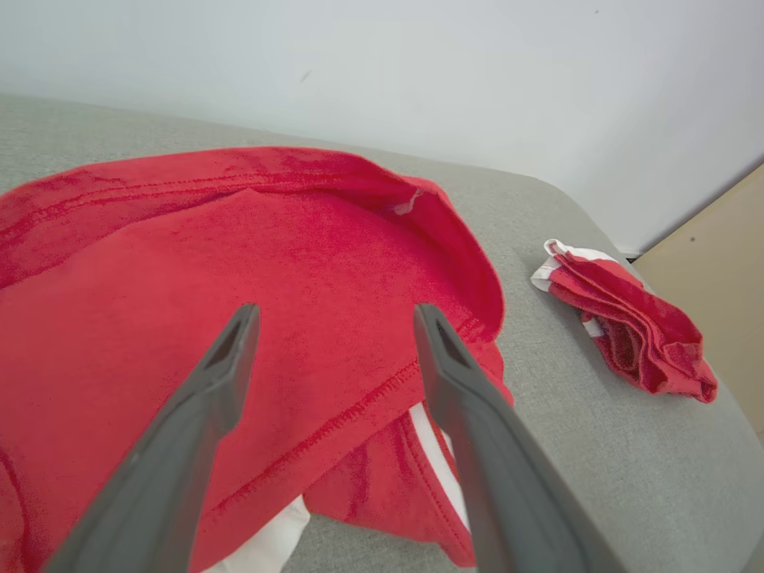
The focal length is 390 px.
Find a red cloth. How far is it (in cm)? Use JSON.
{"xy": [646, 337], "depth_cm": 28.9}
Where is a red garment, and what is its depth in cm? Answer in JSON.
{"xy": [59, 379], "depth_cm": 14.4}
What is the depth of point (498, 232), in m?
0.409
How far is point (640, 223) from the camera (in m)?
1.053
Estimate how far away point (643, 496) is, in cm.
26.7
